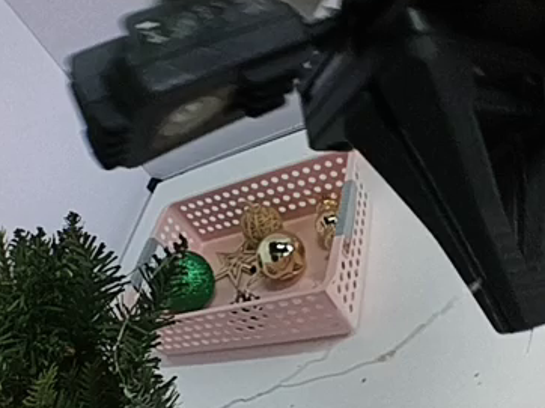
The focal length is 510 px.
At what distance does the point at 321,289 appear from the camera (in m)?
0.443

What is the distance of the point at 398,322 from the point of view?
47.7 centimetres

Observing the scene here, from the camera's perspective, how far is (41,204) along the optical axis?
2.528 feet

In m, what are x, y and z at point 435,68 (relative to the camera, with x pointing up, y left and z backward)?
(0.033, -0.039, -0.117)

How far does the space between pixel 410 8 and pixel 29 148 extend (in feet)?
2.568

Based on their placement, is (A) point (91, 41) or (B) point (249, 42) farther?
(A) point (91, 41)

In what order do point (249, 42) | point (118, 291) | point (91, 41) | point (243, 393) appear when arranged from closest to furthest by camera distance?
point (249, 42) < point (118, 291) < point (243, 393) < point (91, 41)

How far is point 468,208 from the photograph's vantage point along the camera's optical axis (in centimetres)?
12.2

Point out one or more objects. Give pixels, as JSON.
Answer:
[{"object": "green ball", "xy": [185, 279]}]

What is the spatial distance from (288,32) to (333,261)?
0.363 meters

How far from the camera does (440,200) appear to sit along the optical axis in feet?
0.427

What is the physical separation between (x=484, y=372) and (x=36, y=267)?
35.2cm

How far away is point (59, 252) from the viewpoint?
23.4 centimetres

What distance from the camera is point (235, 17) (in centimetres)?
10.7

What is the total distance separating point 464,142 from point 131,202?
2.959 feet

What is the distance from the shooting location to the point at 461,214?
0.124 meters

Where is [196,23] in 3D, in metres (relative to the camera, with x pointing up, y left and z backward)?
(0.038, 0.016, -0.102)
